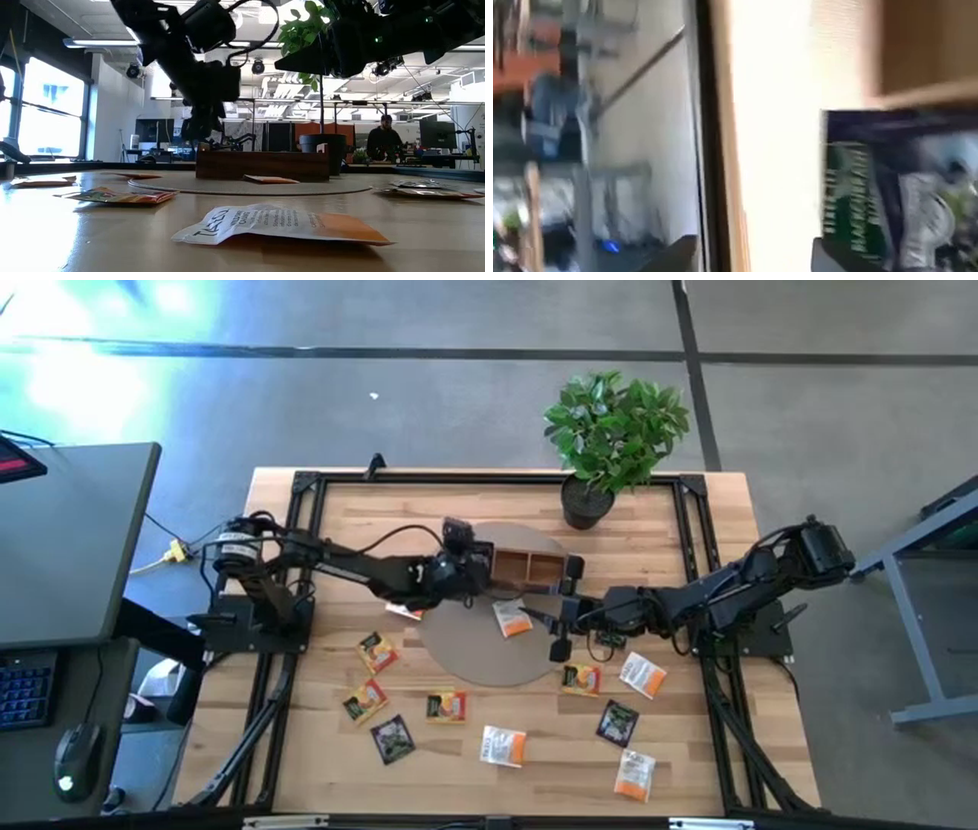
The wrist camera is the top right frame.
Measure how far the dark tea sachet @ (968, 215) is from the gripper's fingertips. Answer: ~64 mm
